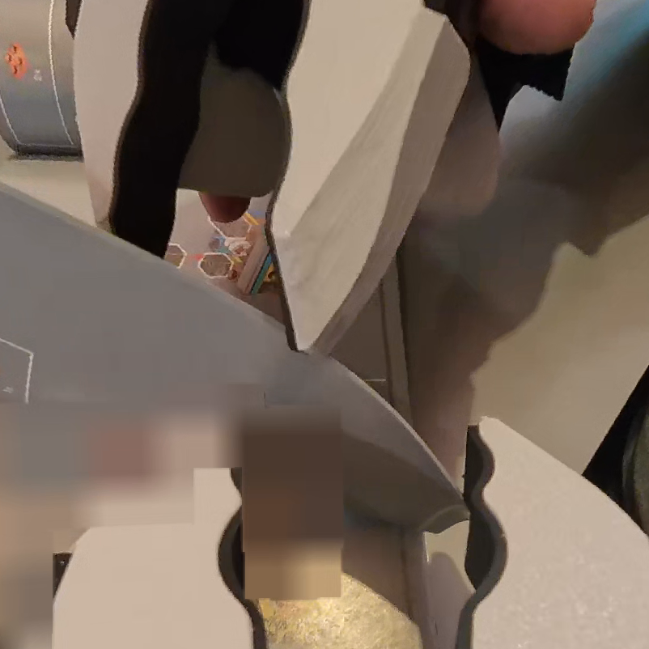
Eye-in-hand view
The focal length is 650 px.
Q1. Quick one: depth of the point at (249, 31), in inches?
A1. 6.8

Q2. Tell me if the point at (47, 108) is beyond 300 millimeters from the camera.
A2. No

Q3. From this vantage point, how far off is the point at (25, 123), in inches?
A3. 9.3

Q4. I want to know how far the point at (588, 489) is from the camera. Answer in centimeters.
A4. 9.9

